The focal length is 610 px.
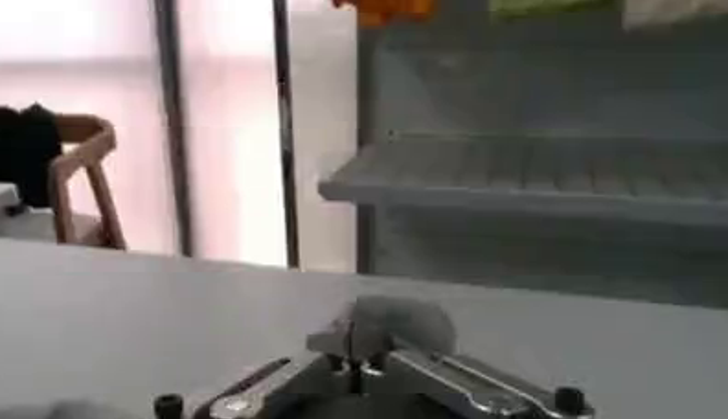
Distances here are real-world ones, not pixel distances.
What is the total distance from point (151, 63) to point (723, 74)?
151.4 centimetres

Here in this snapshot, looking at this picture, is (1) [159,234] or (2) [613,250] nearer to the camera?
(2) [613,250]

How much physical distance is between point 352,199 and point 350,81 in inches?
25.62

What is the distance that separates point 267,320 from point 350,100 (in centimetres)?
125.4

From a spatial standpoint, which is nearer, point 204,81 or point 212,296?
point 212,296

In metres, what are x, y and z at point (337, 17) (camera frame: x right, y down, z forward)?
(-0.073, -0.504, 1.604)

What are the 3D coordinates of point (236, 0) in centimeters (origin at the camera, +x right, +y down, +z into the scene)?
(-36.2, -58.6, 169.9)

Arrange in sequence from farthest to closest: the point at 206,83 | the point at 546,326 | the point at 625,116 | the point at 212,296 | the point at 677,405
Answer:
the point at 206,83 > the point at 625,116 > the point at 212,296 > the point at 546,326 > the point at 677,405

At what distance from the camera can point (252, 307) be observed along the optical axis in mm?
499

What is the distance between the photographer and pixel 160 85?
1.854 m

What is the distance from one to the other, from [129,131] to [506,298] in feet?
5.662

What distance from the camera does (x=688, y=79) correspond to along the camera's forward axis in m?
1.242

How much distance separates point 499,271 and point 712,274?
432 mm

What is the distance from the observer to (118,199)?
204.5 centimetres

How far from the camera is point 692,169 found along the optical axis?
110.0 centimetres

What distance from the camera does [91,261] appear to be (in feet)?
1.965

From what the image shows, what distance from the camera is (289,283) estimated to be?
1.778ft

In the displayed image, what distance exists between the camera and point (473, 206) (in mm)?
1033

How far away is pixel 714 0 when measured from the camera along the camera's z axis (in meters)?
0.870

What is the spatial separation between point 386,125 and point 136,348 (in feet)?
3.513

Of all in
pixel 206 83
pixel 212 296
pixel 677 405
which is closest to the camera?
pixel 677 405

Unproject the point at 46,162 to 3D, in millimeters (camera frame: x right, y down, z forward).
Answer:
(-947, -140, 1765)

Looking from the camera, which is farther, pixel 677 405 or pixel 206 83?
pixel 206 83
